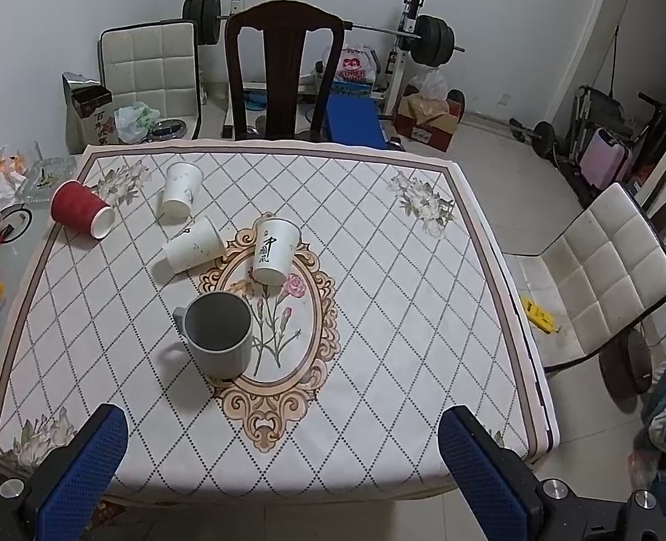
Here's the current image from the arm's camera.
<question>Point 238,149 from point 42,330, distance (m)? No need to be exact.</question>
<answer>~0.55 m</answer>
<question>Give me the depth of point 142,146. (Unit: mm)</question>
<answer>~749 mm</answer>
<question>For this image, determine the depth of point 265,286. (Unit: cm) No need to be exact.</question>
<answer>~58 cm</answer>
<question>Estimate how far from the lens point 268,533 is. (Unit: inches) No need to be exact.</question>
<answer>~35 in</answer>
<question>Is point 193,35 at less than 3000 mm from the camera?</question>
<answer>Yes</answer>
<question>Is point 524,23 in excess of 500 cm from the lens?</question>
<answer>No</answer>
